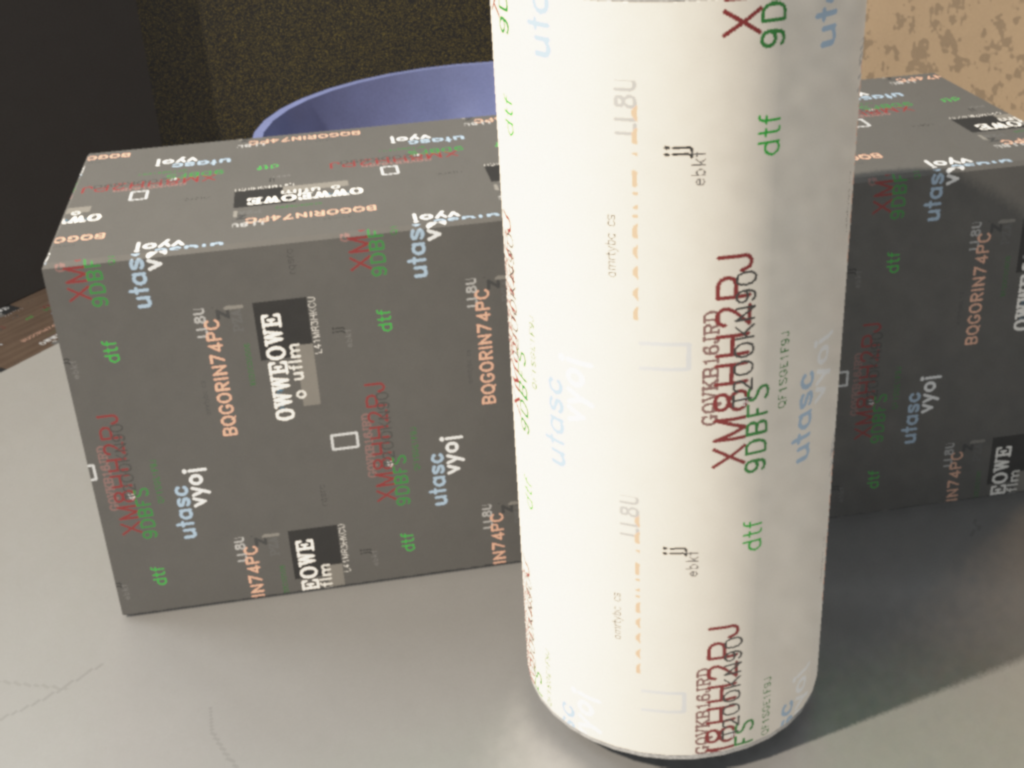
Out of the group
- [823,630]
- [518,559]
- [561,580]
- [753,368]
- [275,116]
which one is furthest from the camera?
[275,116]

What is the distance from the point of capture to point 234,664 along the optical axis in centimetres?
25.5

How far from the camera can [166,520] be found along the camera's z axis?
0.261 meters

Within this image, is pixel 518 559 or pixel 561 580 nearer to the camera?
pixel 561 580

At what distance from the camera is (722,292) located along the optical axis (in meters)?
0.181

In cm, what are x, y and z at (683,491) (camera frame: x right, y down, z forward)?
(2.6, 1.6, 19.6)

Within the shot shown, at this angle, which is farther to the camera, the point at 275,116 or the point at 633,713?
the point at 275,116

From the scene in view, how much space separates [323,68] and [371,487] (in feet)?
8.510

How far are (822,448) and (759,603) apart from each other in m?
0.027

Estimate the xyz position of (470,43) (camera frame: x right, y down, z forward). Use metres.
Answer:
(-0.090, -0.742, 2.859)

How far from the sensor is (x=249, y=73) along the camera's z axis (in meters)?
2.680

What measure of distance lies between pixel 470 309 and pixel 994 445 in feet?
0.399

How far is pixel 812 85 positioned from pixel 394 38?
271.4 cm

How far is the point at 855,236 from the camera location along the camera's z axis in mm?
257

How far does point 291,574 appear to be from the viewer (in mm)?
271

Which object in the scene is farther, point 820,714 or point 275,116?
point 275,116

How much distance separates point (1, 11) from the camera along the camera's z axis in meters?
1.948

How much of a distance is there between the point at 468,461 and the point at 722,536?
7.8cm

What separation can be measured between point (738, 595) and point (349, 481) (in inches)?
3.56

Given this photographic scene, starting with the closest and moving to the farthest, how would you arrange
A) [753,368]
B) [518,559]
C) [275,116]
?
1. [753,368]
2. [518,559]
3. [275,116]

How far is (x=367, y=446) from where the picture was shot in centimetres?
26.1

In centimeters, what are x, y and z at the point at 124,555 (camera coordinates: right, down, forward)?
(-7.8, 3.4, 26.3)

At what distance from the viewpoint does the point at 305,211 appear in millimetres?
251
